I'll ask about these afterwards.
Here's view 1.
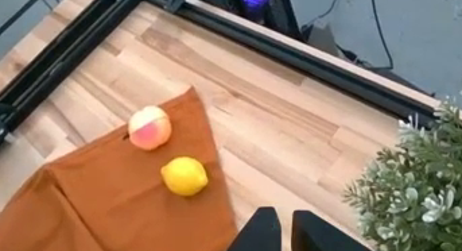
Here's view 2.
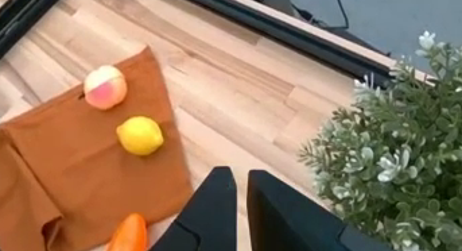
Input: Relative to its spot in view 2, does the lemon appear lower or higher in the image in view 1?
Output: Lower.
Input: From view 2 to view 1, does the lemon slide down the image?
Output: Yes.
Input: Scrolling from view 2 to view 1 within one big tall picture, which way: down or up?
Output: Up.
